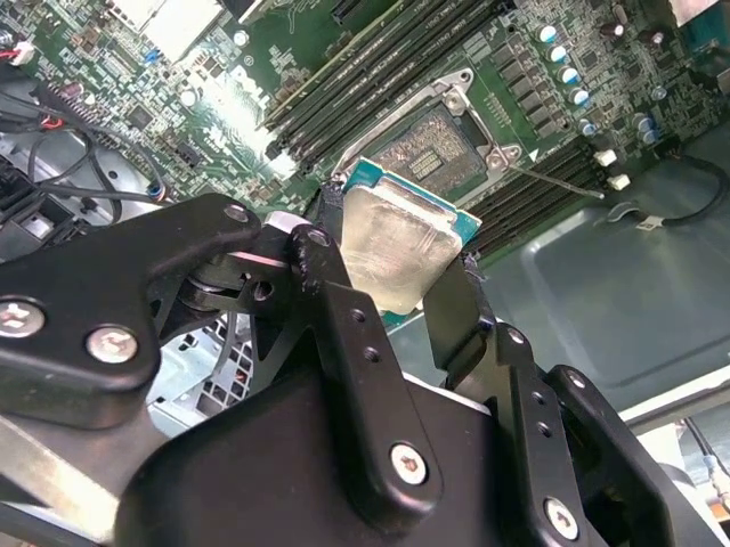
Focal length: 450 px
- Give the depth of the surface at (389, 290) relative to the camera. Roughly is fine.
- 16 cm.
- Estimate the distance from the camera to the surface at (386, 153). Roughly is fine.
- 27 cm.
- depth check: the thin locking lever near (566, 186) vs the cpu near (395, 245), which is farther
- The thin locking lever.
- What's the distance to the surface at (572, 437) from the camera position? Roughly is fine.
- 10 cm.
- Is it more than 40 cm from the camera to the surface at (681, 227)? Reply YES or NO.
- NO.
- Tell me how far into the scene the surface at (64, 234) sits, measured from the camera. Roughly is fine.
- 24 cm.
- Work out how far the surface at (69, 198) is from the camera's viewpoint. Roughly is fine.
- 31 cm.
